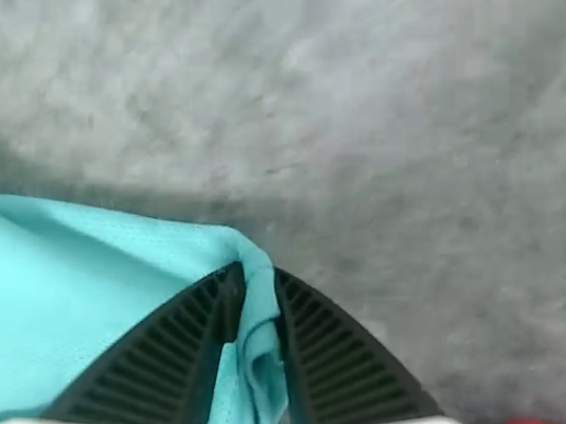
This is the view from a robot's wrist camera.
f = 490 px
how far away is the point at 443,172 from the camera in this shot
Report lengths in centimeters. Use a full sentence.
The distance between the lens and the point at 443,172 is 13.9 cm.
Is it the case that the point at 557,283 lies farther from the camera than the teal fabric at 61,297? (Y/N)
Y.
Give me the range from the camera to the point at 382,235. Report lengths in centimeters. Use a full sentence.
The distance between the lens and the point at 382,235 is 14.2 cm.
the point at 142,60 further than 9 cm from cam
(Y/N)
Y.
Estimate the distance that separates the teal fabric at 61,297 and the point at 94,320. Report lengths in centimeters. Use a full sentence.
Measured in 3D, the distance from the teal fabric at 61,297 to the point at 94,320 is 1.0 cm.
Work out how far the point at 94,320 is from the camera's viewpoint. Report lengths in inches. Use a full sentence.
Relative to the camera, the point at 94,320 sits at a depth of 5.2 in.
